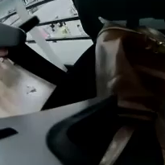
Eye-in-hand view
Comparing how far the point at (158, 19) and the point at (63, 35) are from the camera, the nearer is the point at (158, 19).
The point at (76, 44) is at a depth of 41.1 in.
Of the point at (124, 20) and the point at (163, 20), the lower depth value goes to the point at (163, 20).
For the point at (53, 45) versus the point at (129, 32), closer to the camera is the point at (129, 32).
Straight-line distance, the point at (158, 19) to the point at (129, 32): 4.1 in.
